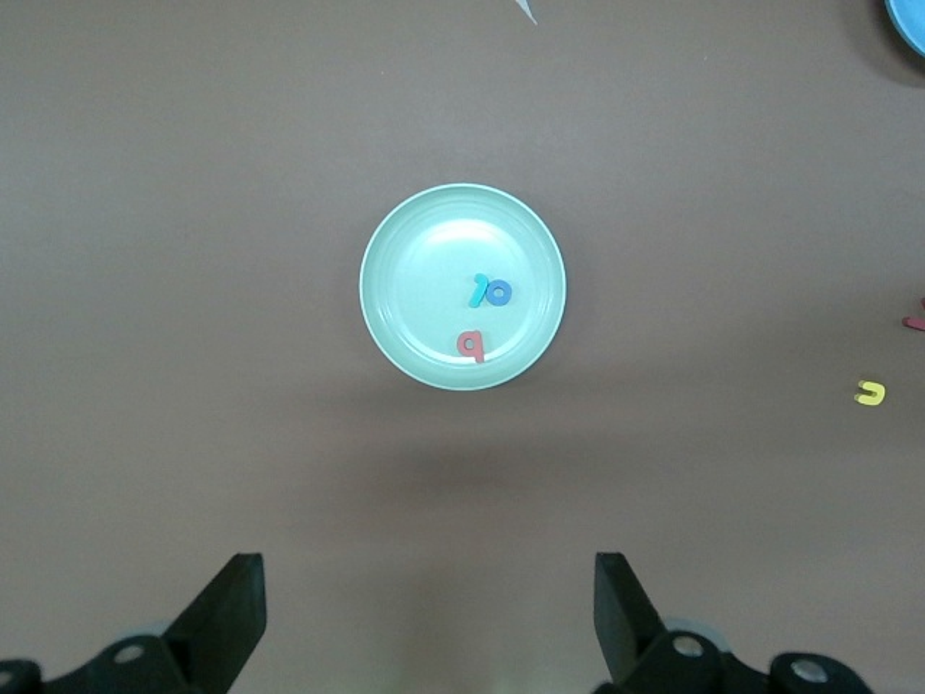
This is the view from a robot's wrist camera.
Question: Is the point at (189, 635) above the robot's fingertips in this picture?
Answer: No.

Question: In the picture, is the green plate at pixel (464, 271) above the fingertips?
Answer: Yes.

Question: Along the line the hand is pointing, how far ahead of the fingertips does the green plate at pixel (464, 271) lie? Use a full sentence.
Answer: Looking down the gripper's axis, the fingertips are behind the green plate at pixel (464, 271) by 15.7 inches.

